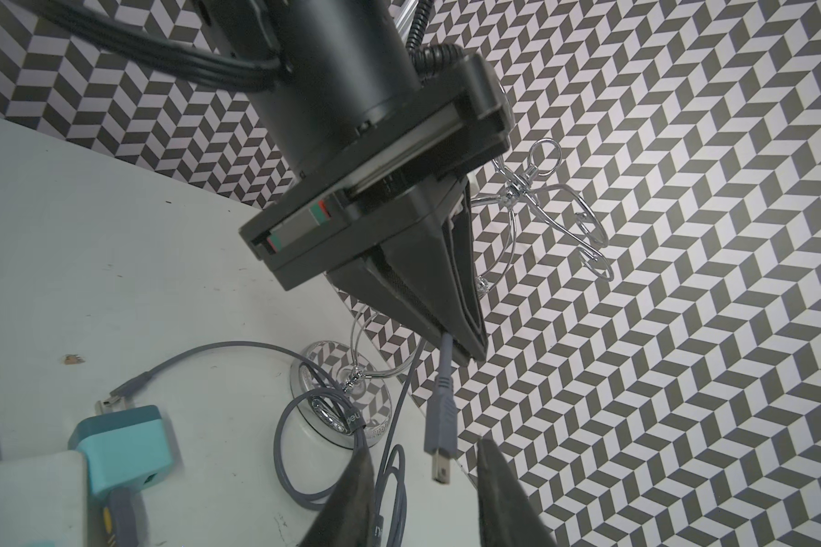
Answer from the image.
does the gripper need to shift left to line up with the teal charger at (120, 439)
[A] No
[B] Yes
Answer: B
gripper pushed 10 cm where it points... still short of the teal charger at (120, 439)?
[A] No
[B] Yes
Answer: A
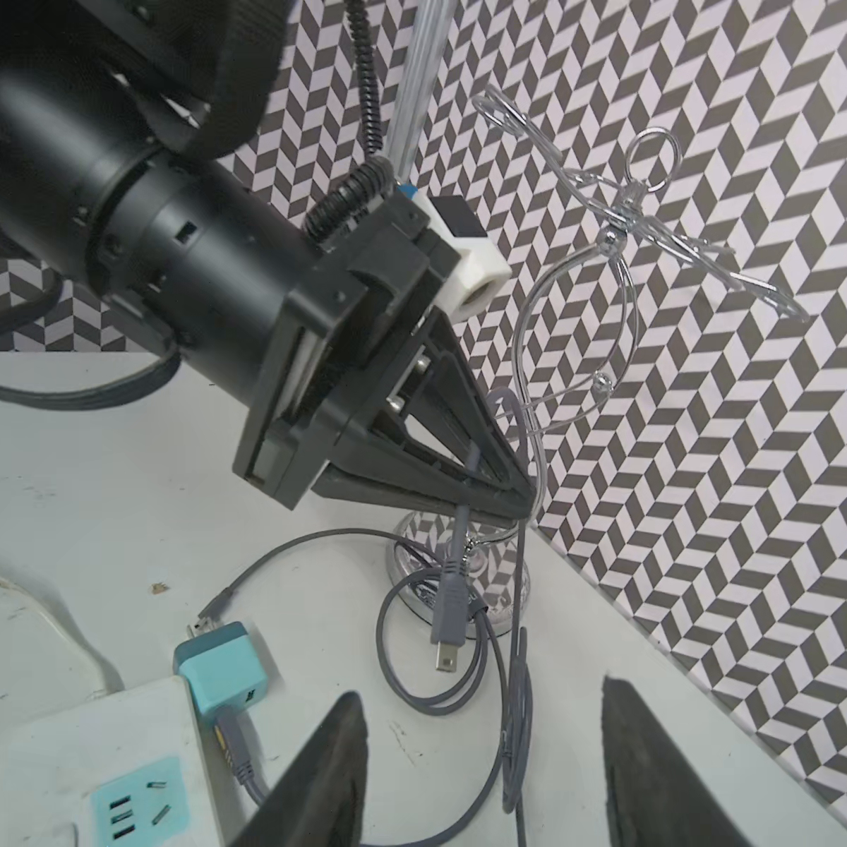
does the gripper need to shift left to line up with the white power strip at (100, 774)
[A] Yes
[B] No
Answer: A
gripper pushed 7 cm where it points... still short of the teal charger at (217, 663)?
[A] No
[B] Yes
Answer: B
